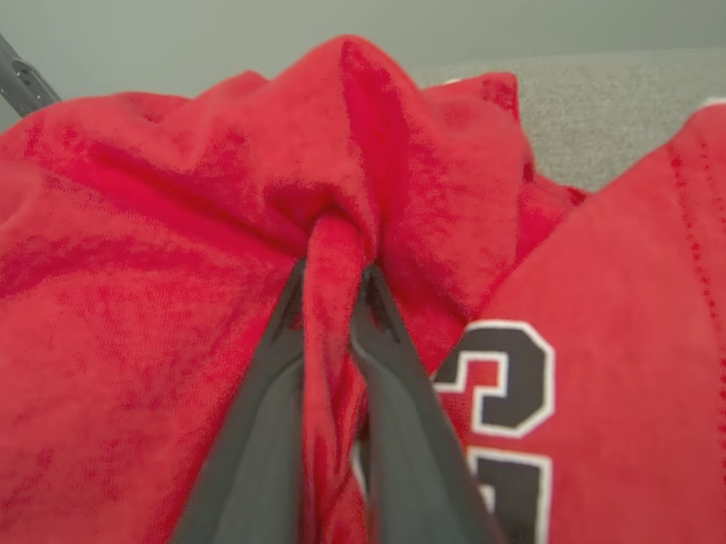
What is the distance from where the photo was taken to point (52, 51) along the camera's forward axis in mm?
605

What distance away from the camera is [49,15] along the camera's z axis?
55.5 cm

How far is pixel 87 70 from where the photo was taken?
0.63m

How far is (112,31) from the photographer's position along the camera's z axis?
0.56m

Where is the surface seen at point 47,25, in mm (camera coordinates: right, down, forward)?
(-411, -324, 569)

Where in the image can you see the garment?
(84, 352)

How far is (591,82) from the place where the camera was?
0.20 metres

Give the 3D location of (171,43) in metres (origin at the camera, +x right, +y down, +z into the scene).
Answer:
(-0.240, -0.287, 0.567)

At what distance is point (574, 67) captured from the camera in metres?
0.22

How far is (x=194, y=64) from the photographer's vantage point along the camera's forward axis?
1.927ft

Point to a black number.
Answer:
[503,379]

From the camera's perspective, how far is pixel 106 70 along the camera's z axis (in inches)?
24.45
